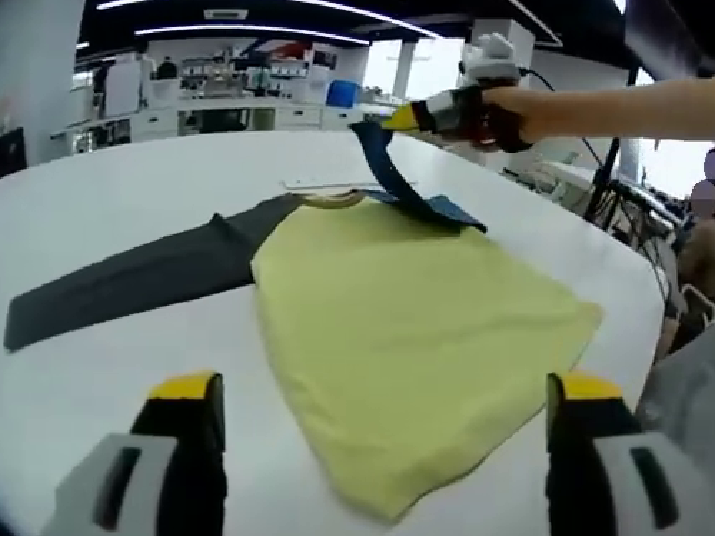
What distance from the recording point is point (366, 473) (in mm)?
153

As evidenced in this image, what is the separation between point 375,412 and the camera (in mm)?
192

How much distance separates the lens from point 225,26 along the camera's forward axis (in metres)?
4.29

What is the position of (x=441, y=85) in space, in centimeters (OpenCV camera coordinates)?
(158.9, -358.7, 497.0)

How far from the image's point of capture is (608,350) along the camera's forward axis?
0.832ft

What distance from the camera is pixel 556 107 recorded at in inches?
10.15

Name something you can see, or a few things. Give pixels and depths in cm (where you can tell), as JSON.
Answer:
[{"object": "thin pale strip", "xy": [341, 182], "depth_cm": 58.1}, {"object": "white table", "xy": [69, 207]}]

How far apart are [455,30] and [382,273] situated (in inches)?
246.49

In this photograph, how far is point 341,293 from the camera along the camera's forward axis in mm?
296

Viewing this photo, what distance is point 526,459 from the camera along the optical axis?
159 millimetres

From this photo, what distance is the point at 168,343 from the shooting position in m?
0.21

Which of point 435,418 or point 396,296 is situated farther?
point 396,296

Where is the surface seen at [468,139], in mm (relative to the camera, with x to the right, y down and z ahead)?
(145, -171, 355)

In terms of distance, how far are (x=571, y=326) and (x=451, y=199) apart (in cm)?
38.2

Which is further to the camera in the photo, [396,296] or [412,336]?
[396,296]

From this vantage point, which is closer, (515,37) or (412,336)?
(412,336)

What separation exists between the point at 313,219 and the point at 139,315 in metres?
0.27

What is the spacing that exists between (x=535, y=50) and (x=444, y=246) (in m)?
6.00
